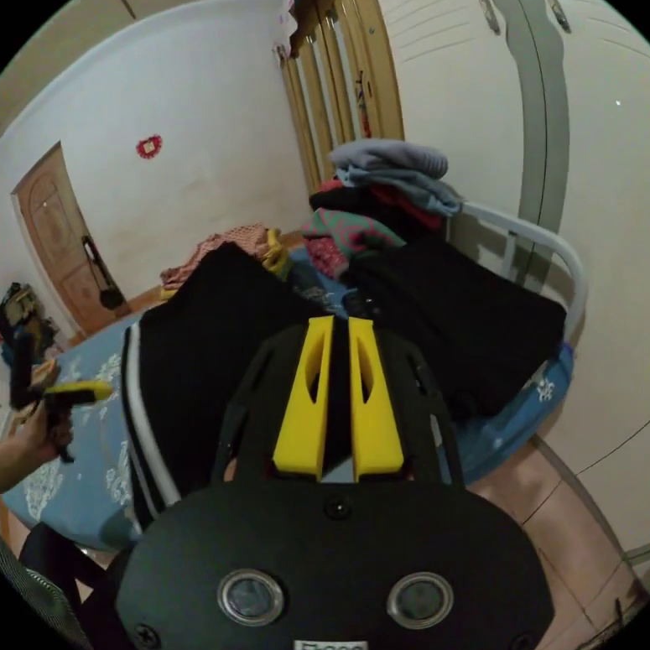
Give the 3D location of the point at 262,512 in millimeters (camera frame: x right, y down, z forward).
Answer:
(-15, 43, 43)

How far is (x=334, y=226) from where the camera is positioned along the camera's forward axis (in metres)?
0.918

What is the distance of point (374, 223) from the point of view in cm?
82.1

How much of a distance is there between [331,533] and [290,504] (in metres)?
0.012

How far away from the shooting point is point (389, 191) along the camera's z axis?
82.4cm

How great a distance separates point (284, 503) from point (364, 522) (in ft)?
0.062

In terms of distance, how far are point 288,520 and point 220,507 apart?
0.017 metres

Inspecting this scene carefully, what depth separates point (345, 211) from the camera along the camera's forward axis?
90.6 cm

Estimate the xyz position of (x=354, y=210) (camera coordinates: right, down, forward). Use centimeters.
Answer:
(11.8, -47.2, 90.0)

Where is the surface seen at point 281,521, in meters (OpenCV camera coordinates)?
(-0.010, 0.044, 0.042)

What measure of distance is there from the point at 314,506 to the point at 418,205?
98.6 centimetres

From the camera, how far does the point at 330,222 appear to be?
94.1 centimetres

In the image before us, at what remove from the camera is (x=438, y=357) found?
1.425ft

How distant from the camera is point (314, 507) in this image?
0.045 meters

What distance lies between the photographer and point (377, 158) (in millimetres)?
703

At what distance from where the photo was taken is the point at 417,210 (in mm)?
836
